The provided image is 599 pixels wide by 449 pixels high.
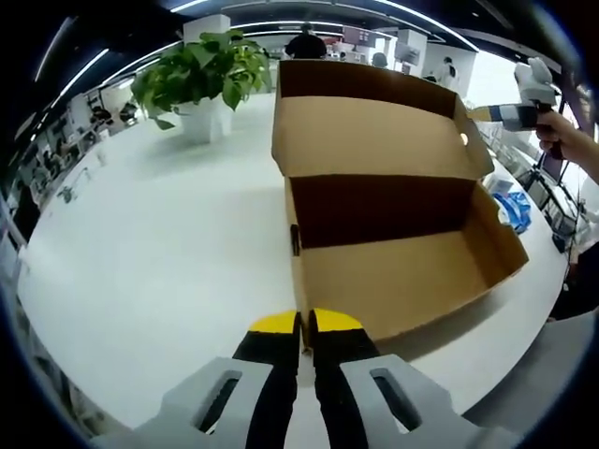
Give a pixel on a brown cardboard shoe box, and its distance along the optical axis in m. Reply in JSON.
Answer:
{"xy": [402, 271], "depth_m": 0.210}

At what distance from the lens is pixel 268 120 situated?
1.779 ft

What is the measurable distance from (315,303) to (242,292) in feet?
0.27

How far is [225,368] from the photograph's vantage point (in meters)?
0.05

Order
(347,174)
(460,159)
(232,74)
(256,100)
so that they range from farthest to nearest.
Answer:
(256,100)
(232,74)
(460,159)
(347,174)

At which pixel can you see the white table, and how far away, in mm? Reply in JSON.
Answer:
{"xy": [168, 243], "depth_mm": 236}

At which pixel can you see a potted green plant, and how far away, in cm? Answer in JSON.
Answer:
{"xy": [202, 70], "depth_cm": 27.0}

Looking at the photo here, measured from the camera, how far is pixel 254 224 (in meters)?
0.27

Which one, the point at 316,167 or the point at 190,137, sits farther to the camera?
the point at 190,137

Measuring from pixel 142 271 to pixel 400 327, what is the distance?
33.1 centimetres

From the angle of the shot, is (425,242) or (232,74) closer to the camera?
(425,242)

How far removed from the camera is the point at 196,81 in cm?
28.1

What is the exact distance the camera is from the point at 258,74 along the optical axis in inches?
15.56

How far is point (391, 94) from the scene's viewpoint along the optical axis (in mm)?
229

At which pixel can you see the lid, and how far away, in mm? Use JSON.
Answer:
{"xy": [375, 136], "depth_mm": 213}

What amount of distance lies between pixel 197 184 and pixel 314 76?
0.27 metres

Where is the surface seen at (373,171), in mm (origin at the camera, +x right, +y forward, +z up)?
(70, 194, 54)

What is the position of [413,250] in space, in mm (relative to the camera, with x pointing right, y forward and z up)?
(138, 229, -35)

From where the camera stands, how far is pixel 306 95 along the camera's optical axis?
8.97 inches

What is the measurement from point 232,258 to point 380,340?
7.50 inches

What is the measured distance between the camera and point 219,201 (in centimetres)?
29.6
